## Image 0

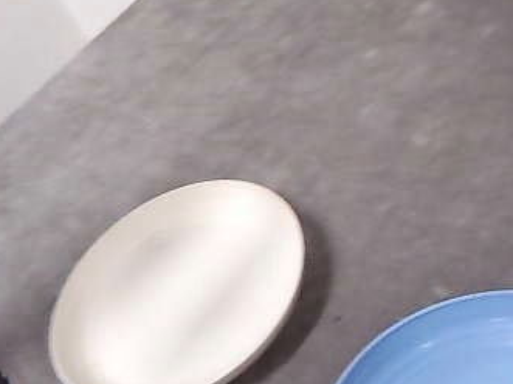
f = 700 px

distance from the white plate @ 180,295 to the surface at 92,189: 19.5 cm
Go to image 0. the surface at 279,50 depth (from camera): 69.3 cm
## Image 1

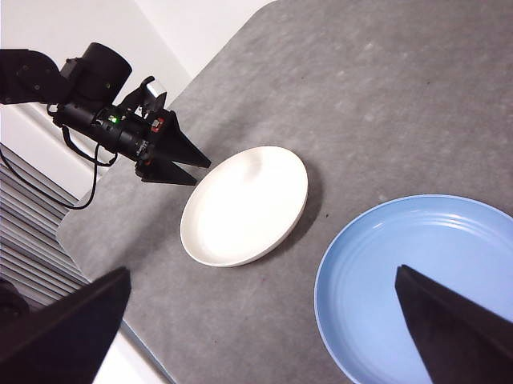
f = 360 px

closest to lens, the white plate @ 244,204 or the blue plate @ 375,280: the blue plate
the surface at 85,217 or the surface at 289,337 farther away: the surface at 85,217
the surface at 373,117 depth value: 50.0 cm
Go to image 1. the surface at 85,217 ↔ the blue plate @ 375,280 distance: 58.9 cm
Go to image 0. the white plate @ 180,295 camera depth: 51.1 cm
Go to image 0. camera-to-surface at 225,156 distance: 61.4 cm
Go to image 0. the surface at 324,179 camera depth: 54.1 cm
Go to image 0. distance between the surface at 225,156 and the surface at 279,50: 14.3 cm
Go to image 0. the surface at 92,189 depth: 66.1 cm
